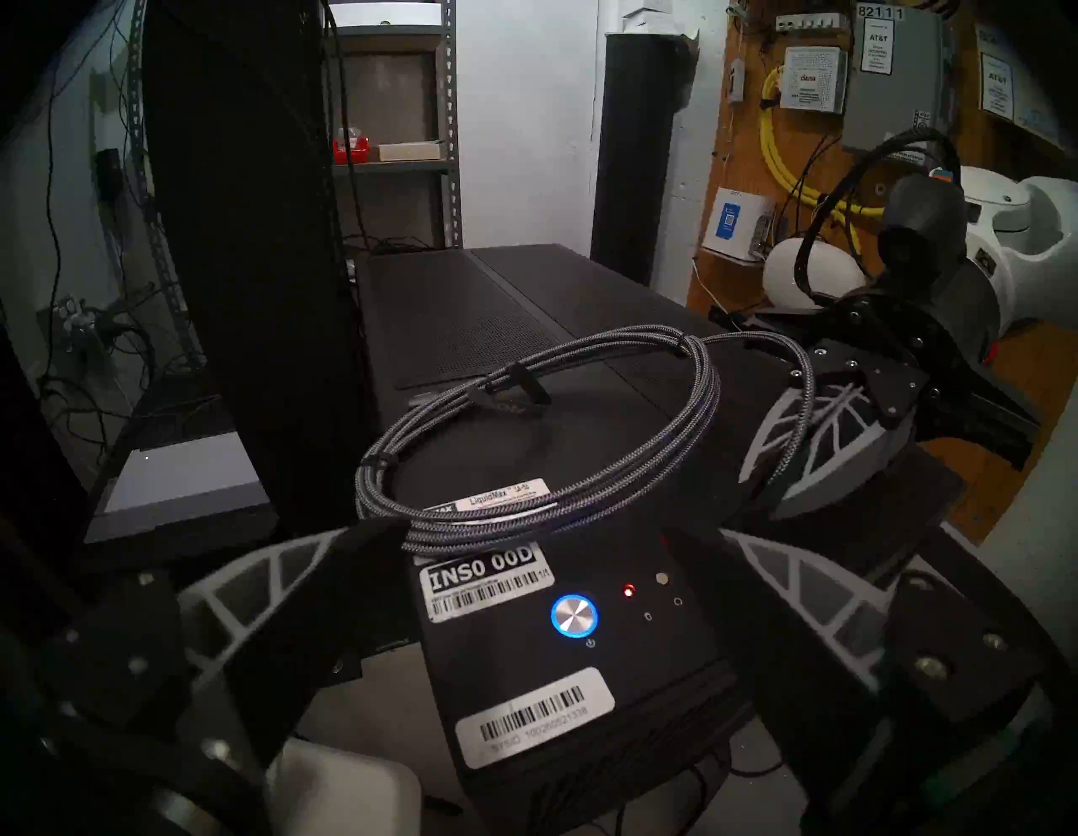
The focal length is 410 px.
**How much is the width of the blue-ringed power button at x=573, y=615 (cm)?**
1.7 centimeters

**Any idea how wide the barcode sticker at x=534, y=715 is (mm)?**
16 millimeters

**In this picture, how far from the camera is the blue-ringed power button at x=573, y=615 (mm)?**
152 millimeters

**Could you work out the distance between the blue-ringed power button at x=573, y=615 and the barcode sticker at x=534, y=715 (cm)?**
3.9 centimeters

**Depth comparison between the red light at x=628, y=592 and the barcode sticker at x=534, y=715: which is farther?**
the red light

